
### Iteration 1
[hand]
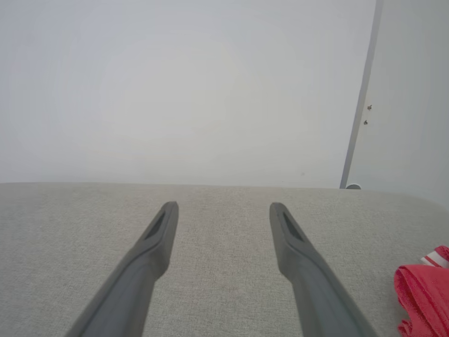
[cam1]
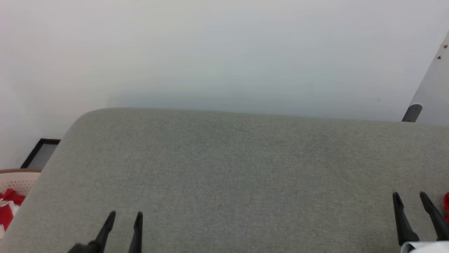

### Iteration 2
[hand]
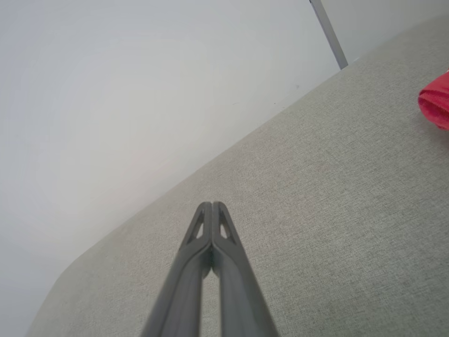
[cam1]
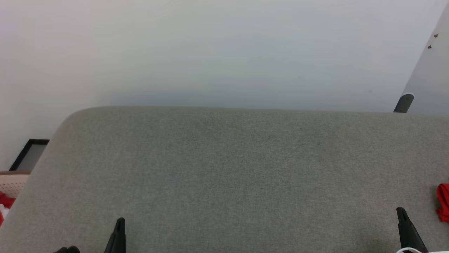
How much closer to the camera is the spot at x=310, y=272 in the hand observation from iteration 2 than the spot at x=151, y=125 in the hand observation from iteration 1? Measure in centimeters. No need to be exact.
45
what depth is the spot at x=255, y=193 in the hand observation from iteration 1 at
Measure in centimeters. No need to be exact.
43
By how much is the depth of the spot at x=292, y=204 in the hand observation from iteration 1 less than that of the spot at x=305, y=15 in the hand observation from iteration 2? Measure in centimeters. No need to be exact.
15
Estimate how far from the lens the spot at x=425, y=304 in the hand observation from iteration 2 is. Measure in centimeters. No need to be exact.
13
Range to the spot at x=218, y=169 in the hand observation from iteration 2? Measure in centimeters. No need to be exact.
40
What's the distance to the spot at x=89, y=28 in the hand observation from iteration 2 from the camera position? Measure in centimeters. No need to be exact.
48
